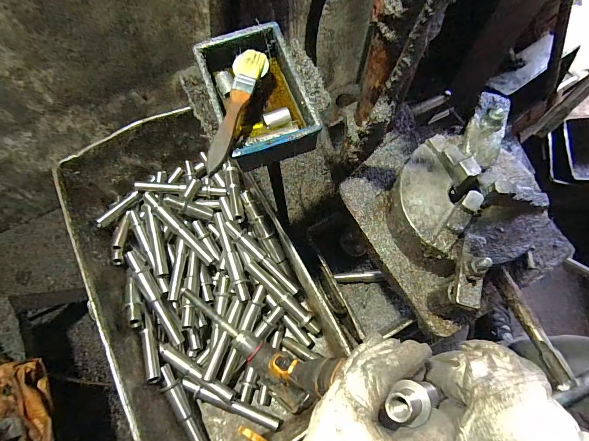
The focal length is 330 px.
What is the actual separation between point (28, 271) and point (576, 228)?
225.5 centimetres

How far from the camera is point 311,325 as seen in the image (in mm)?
604

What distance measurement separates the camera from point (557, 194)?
1417mm

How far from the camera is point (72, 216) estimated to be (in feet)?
1.88

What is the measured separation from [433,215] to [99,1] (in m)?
0.94

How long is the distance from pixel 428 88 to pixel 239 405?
1008 millimetres

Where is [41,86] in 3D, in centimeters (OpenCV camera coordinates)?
(-69.3, -36.8, 94.1)

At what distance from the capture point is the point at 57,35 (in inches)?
33.90

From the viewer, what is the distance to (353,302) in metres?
0.73

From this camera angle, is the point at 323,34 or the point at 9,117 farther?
the point at 323,34

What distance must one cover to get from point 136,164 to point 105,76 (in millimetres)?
476

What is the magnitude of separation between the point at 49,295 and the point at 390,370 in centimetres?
144.0

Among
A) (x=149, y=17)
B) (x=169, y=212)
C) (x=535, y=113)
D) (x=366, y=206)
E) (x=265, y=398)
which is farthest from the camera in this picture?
(x=535, y=113)

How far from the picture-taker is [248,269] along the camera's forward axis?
0.60 meters

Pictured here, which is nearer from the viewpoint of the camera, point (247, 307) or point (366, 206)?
point (366, 206)

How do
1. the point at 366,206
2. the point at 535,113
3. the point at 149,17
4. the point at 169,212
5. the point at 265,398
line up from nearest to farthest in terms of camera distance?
1. the point at 366,206
2. the point at 265,398
3. the point at 169,212
4. the point at 149,17
5. the point at 535,113

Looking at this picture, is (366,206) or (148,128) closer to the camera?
(366,206)

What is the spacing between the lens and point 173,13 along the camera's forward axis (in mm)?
955

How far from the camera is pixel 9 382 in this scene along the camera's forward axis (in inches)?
28.04

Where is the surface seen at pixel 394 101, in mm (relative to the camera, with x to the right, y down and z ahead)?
(110, -130, 359)

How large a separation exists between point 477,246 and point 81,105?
1167mm

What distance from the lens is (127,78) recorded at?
1046 millimetres

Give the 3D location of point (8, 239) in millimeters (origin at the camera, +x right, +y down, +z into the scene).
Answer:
(-1127, 77, 1336)
